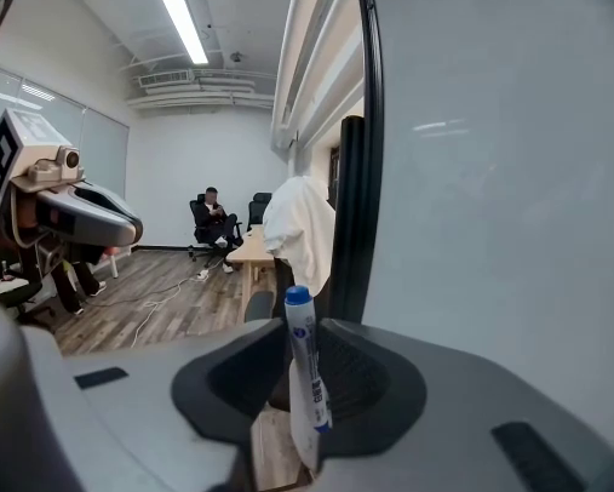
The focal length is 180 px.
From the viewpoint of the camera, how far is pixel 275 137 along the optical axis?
245.5 cm

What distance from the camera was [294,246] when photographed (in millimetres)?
789

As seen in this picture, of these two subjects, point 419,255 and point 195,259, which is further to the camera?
point 195,259

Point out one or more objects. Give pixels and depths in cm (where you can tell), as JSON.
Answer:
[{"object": "whiteboard", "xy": [498, 170]}, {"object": "blue-capped marker", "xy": [307, 395], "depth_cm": 11.6}]

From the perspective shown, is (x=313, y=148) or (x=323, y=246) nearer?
(x=323, y=246)

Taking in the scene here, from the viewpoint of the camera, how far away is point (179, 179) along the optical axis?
2.730 meters

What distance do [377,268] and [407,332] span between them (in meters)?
0.050

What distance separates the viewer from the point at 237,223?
2.886 m

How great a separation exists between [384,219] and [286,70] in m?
1.504

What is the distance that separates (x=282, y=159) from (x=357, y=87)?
2.123 metres

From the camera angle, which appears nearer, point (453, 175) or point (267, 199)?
point (453, 175)

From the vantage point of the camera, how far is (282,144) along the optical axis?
2.766m

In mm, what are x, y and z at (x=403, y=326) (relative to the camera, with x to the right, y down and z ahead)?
(64, 54, 110)

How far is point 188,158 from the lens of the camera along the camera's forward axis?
8.744ft

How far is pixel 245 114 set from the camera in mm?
2644

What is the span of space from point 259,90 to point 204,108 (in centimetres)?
115.5

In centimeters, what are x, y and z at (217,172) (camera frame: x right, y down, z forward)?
(-156.5, -126.1, 283.5)

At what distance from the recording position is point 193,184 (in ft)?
9.192
